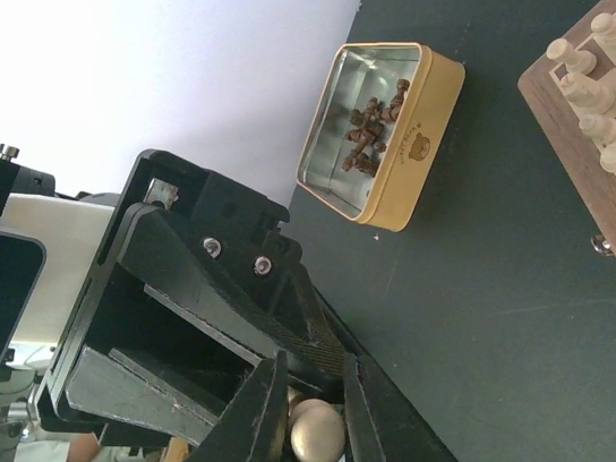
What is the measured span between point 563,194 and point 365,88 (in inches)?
12.51

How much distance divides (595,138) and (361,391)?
24.8cm

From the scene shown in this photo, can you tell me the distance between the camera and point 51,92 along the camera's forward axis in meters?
0.605

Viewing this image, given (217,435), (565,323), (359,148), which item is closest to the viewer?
(217,435)

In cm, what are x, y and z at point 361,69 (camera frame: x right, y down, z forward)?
(6.9, -20.8, 56.7)

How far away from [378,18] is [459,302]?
404mm

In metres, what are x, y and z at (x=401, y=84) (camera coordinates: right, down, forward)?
(0.104, -0.164, 0.492)

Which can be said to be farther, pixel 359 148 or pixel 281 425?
pixel 359 148

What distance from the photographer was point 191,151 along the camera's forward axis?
0.705m

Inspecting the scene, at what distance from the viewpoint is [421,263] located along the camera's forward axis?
0.431m

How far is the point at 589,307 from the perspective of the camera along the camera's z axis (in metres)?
0.286

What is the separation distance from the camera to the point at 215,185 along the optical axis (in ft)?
0.537

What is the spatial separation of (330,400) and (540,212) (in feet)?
0.941

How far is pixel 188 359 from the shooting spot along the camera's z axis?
0.440 feet

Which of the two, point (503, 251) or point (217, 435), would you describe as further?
point (503, 251)

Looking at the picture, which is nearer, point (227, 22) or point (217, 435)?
point (217, 435)

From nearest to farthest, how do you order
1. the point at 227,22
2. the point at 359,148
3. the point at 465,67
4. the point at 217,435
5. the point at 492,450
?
the point at 217,435 → the point at 492,450 → the point at 465,67 → the point at 359,148 → the point at 227,22

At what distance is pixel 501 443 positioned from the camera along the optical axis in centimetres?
32.4

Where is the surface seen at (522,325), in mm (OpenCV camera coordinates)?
(158, 69, 326)

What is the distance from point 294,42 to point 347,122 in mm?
210

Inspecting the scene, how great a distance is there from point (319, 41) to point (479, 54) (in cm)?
36.2

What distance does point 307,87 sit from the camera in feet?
2.409

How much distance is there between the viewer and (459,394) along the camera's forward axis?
36.4 cm
